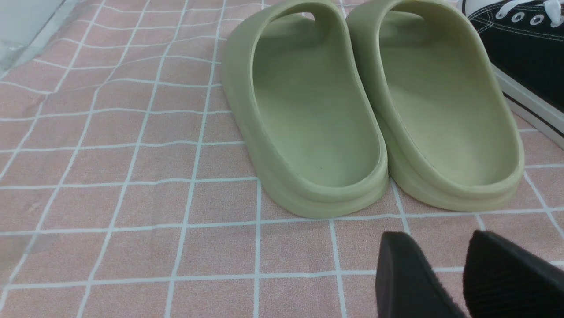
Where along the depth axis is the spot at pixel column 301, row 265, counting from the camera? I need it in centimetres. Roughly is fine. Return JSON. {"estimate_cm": 24}
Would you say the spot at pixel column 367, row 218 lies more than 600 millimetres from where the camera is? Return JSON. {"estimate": false}
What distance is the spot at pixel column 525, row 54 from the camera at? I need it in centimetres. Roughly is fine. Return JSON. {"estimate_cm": 32}
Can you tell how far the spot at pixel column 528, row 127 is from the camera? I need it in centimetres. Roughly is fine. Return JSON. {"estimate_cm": 33}
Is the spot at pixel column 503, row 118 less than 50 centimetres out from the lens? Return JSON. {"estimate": true}
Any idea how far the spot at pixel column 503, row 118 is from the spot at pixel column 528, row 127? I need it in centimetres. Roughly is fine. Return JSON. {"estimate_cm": 4}
